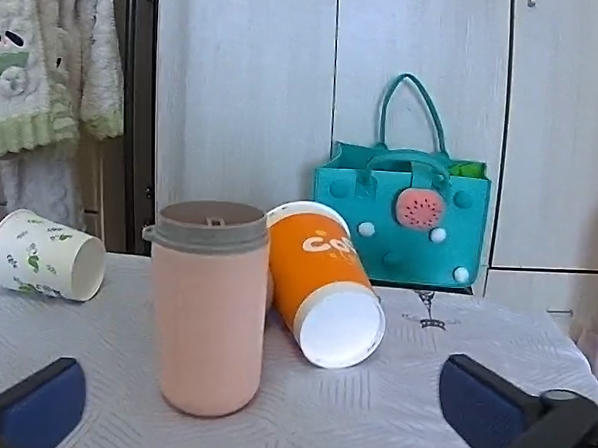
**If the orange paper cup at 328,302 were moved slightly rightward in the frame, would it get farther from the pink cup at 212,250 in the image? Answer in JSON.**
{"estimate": "yes"}

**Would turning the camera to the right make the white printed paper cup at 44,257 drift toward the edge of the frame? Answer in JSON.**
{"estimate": "yes"}

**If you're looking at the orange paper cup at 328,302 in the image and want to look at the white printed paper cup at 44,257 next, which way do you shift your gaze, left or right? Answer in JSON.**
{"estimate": "left"}

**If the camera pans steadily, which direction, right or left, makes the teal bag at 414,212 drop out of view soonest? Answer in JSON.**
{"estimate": "left"}

